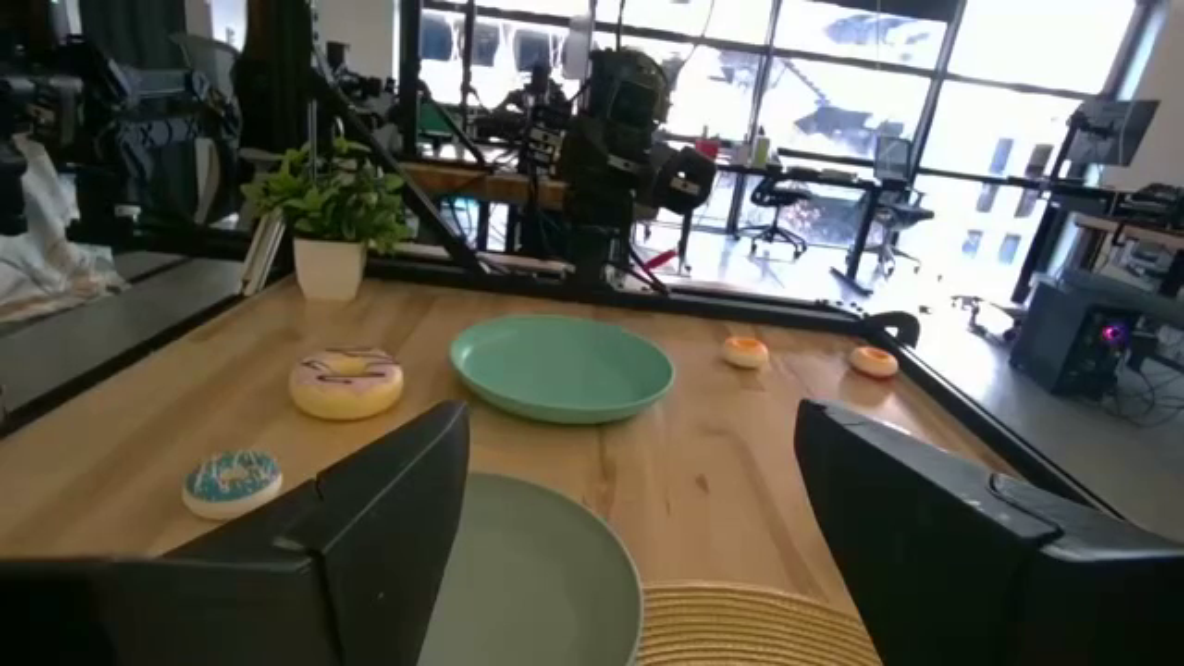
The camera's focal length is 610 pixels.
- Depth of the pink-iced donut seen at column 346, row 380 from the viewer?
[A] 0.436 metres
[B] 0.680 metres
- A
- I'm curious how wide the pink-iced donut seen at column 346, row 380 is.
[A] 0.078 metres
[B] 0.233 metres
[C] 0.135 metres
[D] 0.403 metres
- A
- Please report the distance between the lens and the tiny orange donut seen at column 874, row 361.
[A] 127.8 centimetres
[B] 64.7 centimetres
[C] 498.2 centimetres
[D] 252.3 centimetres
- B
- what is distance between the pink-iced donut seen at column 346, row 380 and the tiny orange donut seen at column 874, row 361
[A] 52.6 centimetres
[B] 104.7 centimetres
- A
